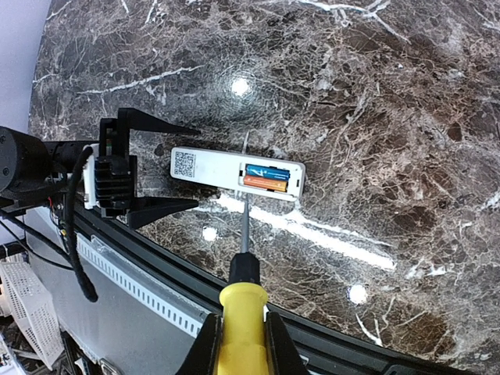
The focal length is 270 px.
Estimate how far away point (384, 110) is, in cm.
21.4
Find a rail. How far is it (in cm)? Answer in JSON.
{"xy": [141, 258], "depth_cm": 37.8}
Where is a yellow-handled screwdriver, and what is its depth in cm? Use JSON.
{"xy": [244, 301], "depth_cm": 8.8}
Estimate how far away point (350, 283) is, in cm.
25.2
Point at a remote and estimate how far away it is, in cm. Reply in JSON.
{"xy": [226, 168], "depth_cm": 26.8}
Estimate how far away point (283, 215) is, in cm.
27.2
